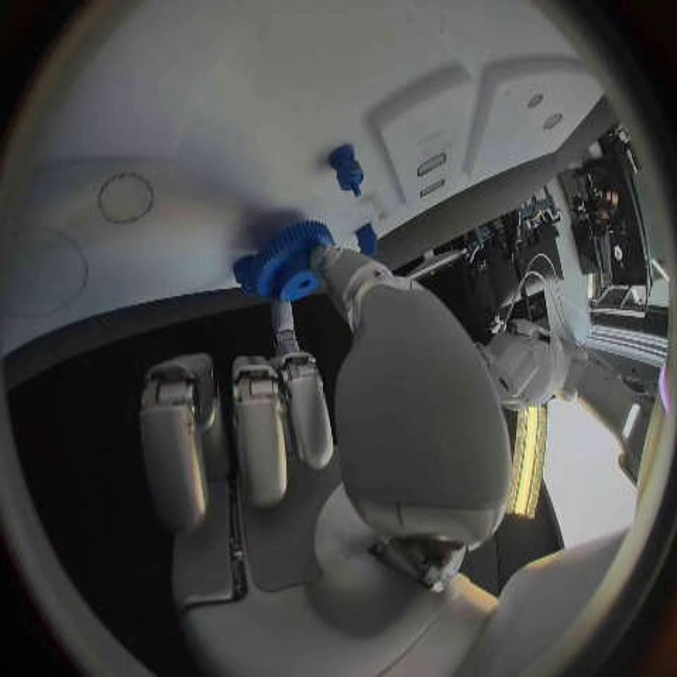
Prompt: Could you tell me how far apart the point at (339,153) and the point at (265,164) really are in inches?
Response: 1.5

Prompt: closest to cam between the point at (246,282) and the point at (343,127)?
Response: point at (343,127)

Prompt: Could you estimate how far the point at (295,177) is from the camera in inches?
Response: 3.4

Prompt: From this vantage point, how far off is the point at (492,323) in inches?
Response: 65.6

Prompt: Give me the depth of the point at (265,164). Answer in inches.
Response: 2.8

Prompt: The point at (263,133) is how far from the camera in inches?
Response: 2.2

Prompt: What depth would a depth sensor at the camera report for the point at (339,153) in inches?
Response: 3.1

